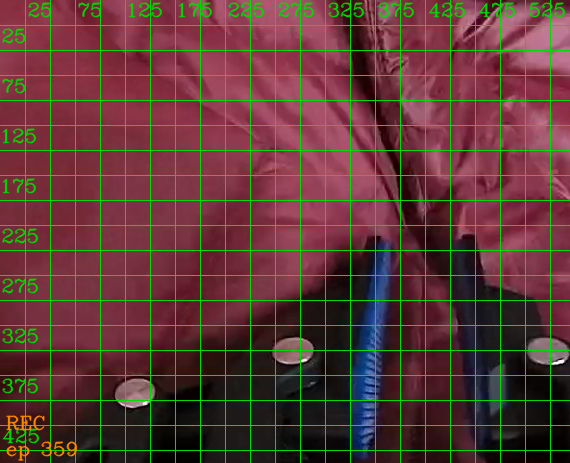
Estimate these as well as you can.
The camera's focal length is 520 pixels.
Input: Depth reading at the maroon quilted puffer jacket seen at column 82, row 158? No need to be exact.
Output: The depth of the maroon quilted puffer jacket seen at column 82, row 158 is 12 cm.
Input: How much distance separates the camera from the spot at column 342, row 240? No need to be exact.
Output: Looking through the camera, the spot at column 342, row 240 is about 13 cm away.
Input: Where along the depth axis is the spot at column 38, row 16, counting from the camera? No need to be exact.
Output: The spot at column 38, row 16 appears at a camera distance of 13 cm.
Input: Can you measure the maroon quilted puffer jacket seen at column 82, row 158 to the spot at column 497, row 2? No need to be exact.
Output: The distance of the maroon quilted puffer jacket seen at column 82, row 158 from the spot at column 497, row 2 is about 14 cm.
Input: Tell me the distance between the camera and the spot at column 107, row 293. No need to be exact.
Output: The distance between the lens and the spot at column 107, row 293 is 12 cm.
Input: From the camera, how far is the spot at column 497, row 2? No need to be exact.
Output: The depth of the spot at column 497, row 2 is 16 cm.
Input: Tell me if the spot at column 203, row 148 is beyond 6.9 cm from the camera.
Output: yes
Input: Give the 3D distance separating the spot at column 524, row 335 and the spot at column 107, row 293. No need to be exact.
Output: The vector from the spot at column 524, row 335 to the spot at column 107, row 293 has a length of 9 cm.
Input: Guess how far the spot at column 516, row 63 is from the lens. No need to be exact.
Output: Measured from the camera, the spot at column 516, row 63 is 17 cm away.
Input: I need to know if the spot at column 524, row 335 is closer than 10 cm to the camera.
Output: yes
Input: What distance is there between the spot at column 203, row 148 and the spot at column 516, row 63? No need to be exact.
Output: The distance separating the spot at column 203, row 148 and the spot at column 516, row 63 is roughly 12 cm.
